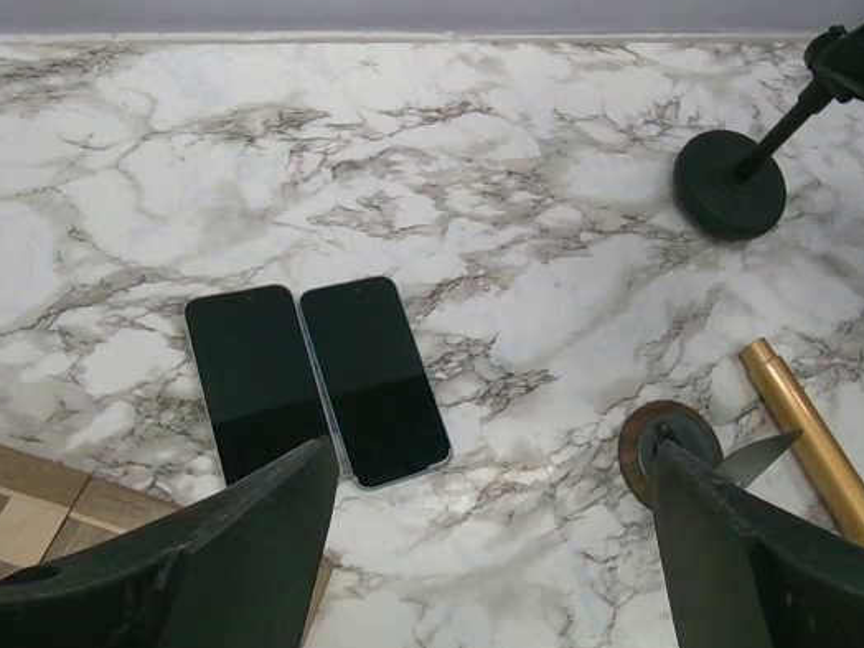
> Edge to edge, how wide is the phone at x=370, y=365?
6.8 centimeters
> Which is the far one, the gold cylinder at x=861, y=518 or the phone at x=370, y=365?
the gold cylinder
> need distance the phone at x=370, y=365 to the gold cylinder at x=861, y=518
40.6 centimeters
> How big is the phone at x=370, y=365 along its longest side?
14.6 centimeters
